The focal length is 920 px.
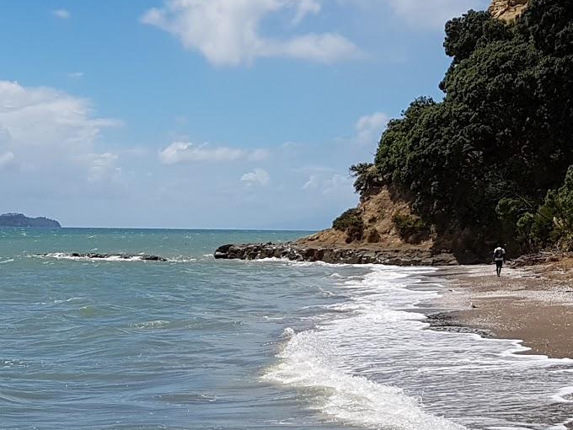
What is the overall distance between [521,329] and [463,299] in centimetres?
1159

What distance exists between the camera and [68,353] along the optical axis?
26426 mm

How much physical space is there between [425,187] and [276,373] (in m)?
51.3

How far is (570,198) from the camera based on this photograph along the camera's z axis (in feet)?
190

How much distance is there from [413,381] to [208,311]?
63.8 ft

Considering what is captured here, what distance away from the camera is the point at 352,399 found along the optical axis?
733 inches

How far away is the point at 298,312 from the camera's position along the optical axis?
126 ft

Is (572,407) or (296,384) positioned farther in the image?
(296,384)

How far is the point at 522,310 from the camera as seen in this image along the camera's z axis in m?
33.9

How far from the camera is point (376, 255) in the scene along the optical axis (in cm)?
7568

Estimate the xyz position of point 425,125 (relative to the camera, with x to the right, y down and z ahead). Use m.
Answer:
(10.43, -6.69, 72.96)

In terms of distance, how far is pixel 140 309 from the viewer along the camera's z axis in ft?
132

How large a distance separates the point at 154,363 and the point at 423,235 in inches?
2255

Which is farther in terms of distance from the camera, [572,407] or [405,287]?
[405,287]

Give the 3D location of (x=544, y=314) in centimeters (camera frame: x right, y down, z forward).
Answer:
(867, 344, 3204)

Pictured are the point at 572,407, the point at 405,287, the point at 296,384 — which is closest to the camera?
the point at 572,407

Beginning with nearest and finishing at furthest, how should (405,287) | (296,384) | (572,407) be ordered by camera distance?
1. (572,407)
2. (296,384)
3. (405,287)

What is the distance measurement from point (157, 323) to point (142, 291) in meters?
17.7

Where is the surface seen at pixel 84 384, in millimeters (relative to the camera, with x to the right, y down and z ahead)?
(-4804, 4020, 21329)

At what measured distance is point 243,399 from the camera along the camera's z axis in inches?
758

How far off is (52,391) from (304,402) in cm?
599

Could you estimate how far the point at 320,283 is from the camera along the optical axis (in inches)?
2219
